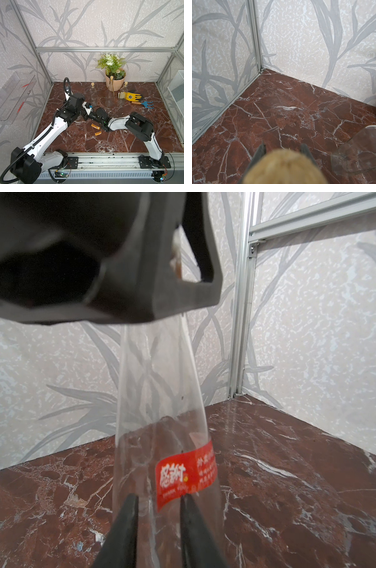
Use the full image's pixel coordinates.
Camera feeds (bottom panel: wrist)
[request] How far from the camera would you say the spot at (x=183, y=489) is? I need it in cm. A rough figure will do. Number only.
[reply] 9
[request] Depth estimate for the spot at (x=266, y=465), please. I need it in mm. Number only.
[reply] 388
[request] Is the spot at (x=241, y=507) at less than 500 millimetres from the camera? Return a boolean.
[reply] true
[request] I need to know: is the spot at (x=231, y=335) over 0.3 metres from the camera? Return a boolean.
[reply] true
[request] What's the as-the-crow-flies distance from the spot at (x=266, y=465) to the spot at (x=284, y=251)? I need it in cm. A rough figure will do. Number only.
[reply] 44
